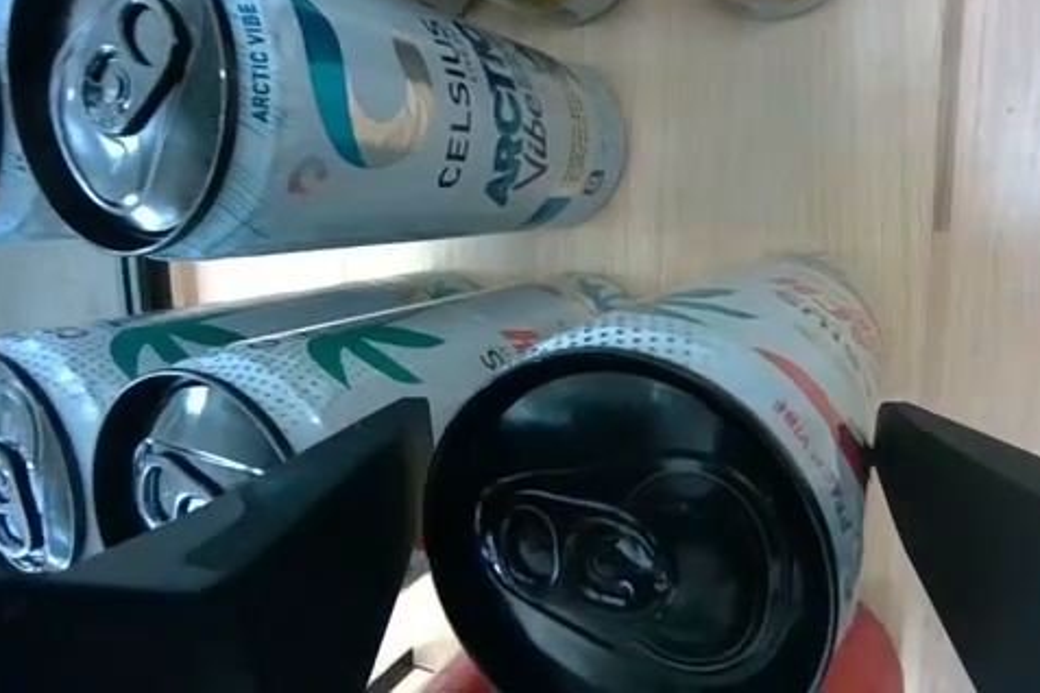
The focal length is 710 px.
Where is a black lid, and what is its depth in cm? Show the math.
Position in the image: (631, 541)
Opposite edges: (426, 521), (818, 518)
Size in the image = √((818 − 426)² + (521 − 518)²) = 392 px
True size ≈ 5.0 cm
Distance = focal length × true size / size in the image = 710 × 5.0 / 392 = 9.1 cm
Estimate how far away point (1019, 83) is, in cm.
23.0
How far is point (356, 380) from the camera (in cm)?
12.3
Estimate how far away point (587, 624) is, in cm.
9.1
